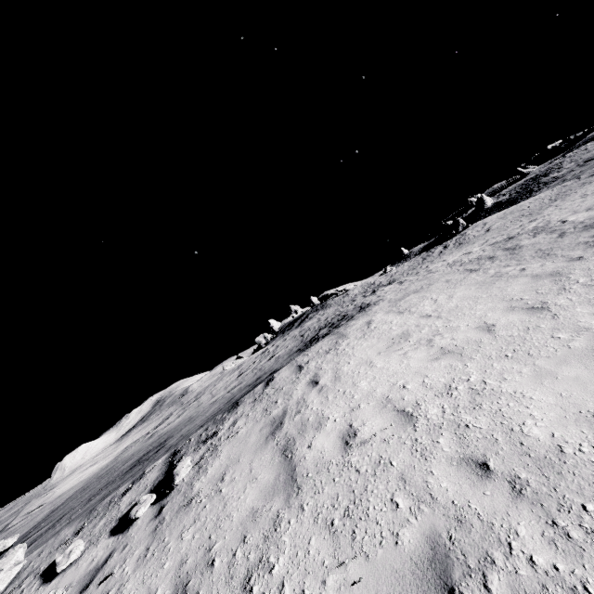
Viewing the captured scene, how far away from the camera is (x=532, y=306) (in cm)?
666

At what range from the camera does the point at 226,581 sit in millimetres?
3812

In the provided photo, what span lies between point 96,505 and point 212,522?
4669mm

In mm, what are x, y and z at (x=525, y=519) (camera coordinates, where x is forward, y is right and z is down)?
(2898, 2233, 2169)

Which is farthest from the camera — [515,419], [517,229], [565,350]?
[517,229]

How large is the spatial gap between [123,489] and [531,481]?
27.9ft

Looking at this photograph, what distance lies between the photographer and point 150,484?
7.02m

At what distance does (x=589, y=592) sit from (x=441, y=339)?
5189 mm

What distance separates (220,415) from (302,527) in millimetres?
5121

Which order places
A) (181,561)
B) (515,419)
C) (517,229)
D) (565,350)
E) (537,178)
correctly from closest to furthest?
(515,419), (181,561), (565,350), (517,229), (537,178)

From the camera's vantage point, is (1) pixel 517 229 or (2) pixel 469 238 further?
(2) pixel 469 238

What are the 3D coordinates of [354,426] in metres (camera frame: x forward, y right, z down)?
(5.33, 1.02, 2.32)

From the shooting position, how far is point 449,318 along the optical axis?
8156mm

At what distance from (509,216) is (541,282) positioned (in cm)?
2288

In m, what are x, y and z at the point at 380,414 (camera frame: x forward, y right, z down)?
(5.29, 1.48, 2.09)

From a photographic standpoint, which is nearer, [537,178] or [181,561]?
[181,561]

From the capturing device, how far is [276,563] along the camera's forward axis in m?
3.70

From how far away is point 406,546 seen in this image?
3.19 meters

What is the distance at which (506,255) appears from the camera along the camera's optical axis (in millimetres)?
12180

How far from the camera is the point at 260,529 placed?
429 cm

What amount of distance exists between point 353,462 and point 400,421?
3.36ft

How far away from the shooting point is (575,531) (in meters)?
2.64

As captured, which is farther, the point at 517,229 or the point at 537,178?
the point at 537,178
